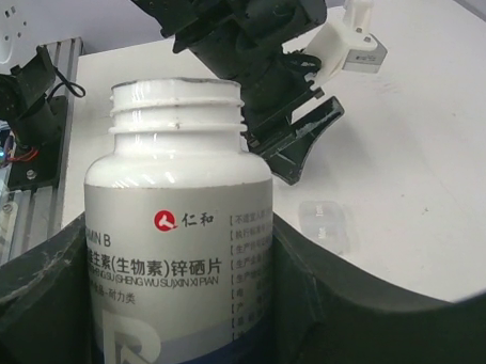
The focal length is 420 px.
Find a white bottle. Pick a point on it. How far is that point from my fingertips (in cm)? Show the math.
Where the fingertips would meet: at (182, 212), depth ≈ 14.9 cm
White bottle: at (178, 203), depth ≈ 9.1 cm
Forward = object depth - fingertip depth = 9.1 - 14.9 = -5.8 cm
Right of the fingertips ≈ 0.0 cm
Down from the fingertips ≈ -0.9 cm
Straight-line distance = sqrt(forward^2 + right^2 + down^2) = sqrt((-5.8)^2 + 0.0^2 + (-0.9)^2) = 5.9 cm
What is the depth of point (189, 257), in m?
0.091
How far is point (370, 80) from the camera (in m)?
0.621
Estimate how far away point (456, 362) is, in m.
0.044
